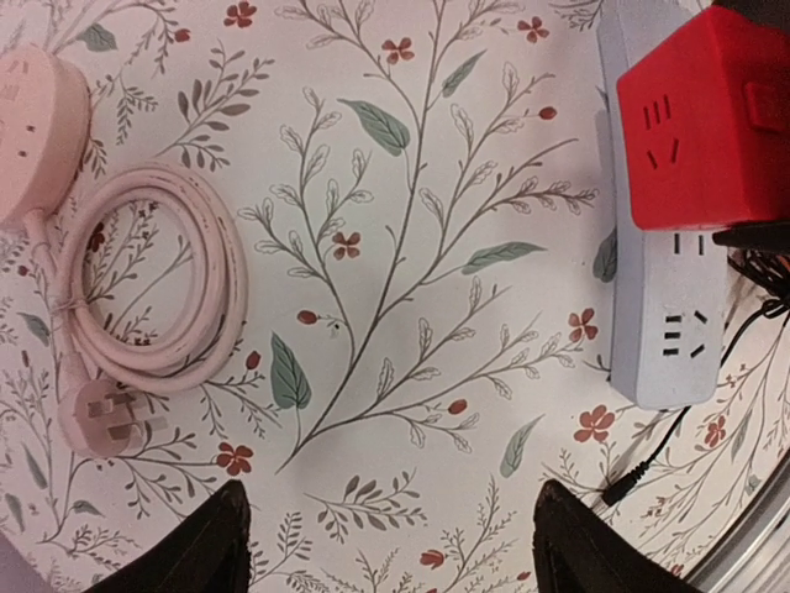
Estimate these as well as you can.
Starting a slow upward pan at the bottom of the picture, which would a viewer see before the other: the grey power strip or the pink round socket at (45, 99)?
The grey power strip

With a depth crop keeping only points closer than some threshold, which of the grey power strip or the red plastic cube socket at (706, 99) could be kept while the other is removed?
The red plastic cube socket

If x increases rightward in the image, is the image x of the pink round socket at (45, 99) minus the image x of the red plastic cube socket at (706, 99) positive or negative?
Negative

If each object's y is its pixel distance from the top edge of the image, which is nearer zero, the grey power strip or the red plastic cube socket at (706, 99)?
The red plastic cube socket

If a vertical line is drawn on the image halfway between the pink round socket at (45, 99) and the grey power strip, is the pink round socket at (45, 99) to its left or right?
Left

